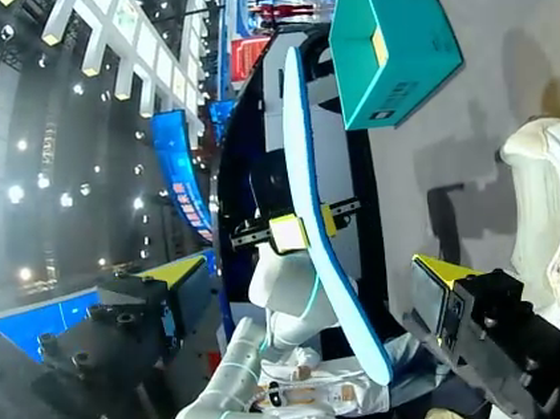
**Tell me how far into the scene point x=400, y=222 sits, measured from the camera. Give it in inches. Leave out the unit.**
30.4

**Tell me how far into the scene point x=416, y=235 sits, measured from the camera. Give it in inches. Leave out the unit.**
26.0

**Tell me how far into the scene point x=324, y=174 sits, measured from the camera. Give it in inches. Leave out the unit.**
104.7

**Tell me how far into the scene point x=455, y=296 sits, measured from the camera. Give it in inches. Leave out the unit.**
2.9

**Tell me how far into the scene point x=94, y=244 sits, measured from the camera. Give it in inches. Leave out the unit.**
199.8

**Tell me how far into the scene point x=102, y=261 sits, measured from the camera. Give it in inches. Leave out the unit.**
205.9

